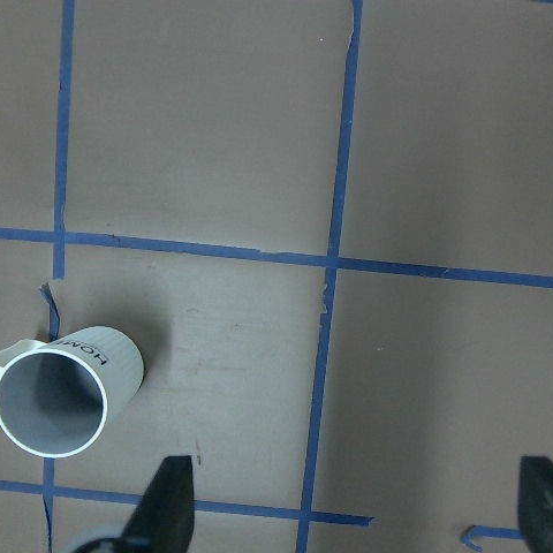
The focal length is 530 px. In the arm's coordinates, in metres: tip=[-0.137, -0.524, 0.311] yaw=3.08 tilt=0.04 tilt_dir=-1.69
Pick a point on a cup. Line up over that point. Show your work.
Cup: pixel (54, 399)
Spot straight below the gripper: (326, 317)
Offset right in the picture ≈ -0.235 m
Offset up in the picture ≈ -0.063 m
Picture right, in the arm's axes = (cos(yaw), sin(yaw)) = (cos(3.08), sin(3.08)) = (-0.998, 0.062)
Picture up, in the arm's axes = (-sin(yaw), cos(yaw)) = (-0.062, -0.998)
Move = offset right · picture right + offset up · picture up = -0.235 · (-0.998, 0.062) + (-0.063) · (-0.062, -0.998) = (0.238, 0.048) m
Target = tip + move = (-0.137, -0.524) + (0.238, 0.048) = (0.101, -0.476) m
Length of the move = √(0.238² + 0.048²) = 0.243 m
Already lined up (within 0.02 m)? 0.243 ≥ 0.02, so no
